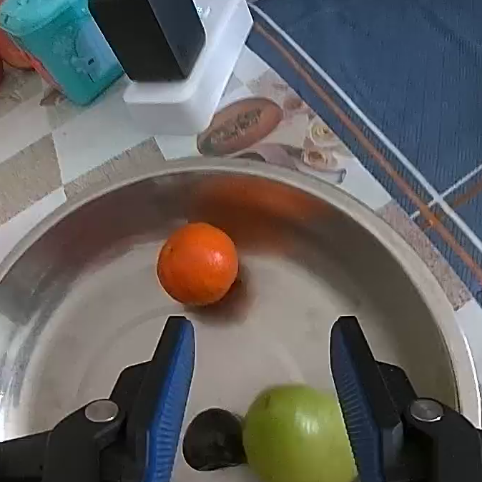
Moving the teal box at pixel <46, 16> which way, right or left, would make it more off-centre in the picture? left
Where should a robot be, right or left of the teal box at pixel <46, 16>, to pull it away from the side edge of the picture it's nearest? right
